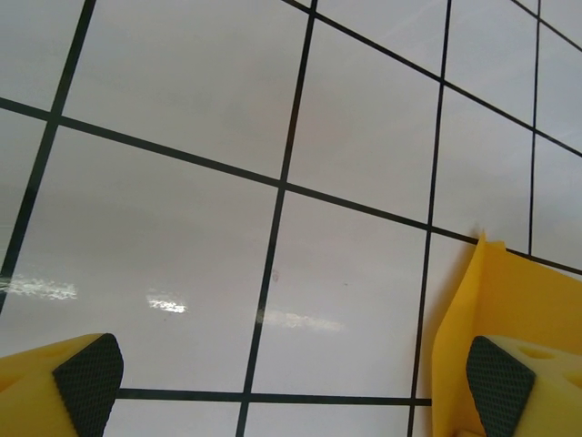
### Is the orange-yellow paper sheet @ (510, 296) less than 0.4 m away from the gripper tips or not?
Yes.

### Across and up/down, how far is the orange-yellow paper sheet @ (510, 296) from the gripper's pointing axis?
Right: 0.149 m / down: 0.082 m.

